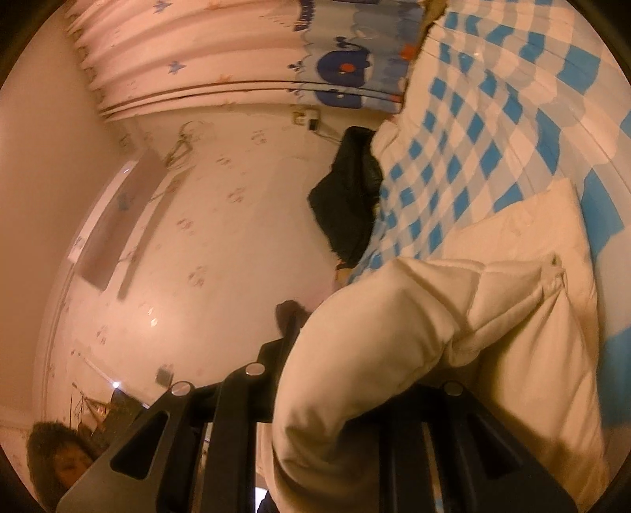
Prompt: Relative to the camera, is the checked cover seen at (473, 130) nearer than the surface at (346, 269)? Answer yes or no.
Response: yes

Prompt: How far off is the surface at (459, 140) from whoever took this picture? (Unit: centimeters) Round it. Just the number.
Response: 39

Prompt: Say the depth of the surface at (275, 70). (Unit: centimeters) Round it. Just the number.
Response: 79

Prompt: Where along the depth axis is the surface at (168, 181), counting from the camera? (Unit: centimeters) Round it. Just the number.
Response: 137

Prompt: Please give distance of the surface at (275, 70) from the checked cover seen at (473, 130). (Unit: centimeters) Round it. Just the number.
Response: 88

